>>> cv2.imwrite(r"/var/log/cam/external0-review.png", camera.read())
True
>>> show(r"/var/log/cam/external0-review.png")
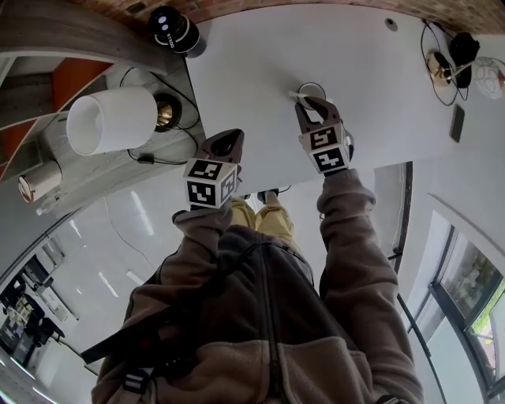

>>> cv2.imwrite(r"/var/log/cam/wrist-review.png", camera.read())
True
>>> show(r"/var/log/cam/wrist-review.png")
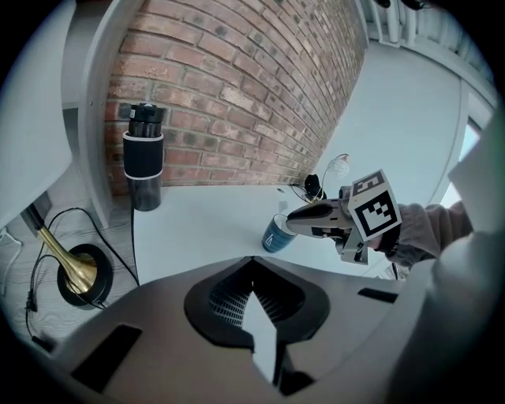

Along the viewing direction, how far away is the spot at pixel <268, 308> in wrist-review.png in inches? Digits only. 2.8
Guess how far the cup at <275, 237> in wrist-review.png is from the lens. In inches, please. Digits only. 11.3
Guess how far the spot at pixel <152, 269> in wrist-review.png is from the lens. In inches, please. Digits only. 6.6
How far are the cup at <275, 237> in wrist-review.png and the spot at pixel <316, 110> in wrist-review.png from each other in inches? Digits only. 30.9
